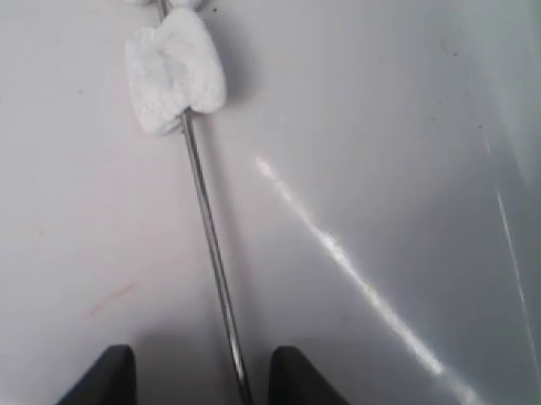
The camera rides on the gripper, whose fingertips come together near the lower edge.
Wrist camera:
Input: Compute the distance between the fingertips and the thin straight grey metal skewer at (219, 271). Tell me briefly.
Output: approx 1.1in
